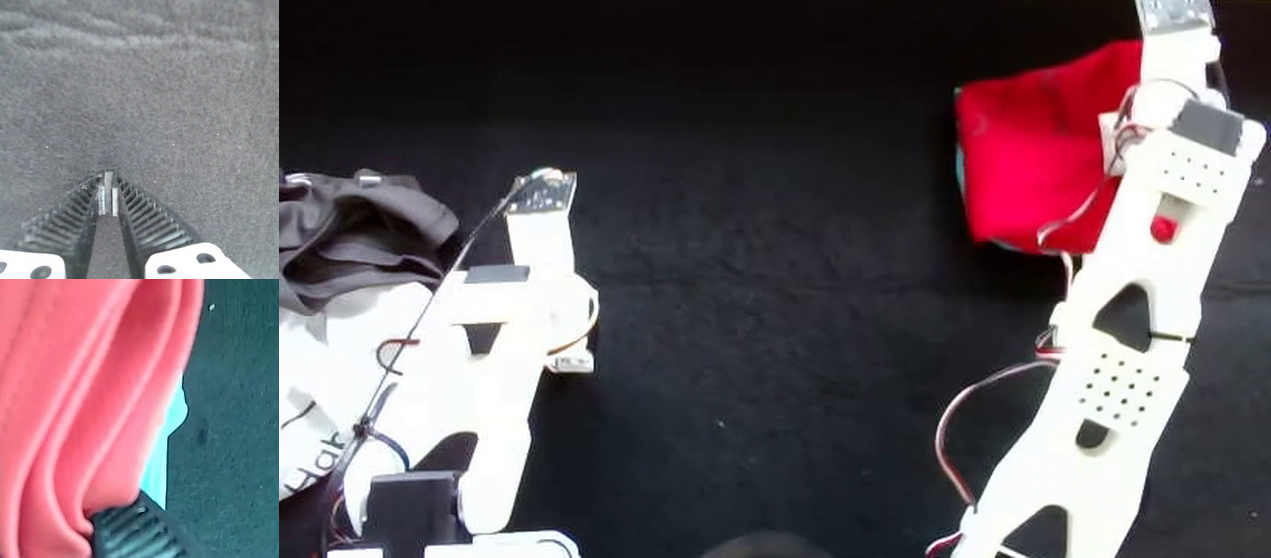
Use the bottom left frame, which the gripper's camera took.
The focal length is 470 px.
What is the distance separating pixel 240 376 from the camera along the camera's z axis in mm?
221

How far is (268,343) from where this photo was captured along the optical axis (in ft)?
0.74

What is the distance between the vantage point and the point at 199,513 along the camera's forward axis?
0.21 meters

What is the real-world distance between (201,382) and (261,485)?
53mm

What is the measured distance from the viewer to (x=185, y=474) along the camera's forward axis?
20.6cm

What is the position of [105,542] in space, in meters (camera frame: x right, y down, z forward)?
(-0.007, 0.024, 0.096)

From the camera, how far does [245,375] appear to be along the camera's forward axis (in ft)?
0.73

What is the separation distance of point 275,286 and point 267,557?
0.12 meters

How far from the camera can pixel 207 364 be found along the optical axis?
21.2 centimetres

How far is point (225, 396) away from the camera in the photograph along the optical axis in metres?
0.22

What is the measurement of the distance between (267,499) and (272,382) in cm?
5.2

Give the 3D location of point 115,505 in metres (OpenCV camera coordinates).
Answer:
(-0.005, 0.019, 0.106)

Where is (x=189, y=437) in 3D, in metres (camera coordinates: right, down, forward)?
(0.021, 0.008, 0.207)

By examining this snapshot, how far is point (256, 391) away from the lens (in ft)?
0.73

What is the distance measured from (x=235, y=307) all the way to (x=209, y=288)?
1.5 cm

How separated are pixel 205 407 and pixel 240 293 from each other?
0.06 meters

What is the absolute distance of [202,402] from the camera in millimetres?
211
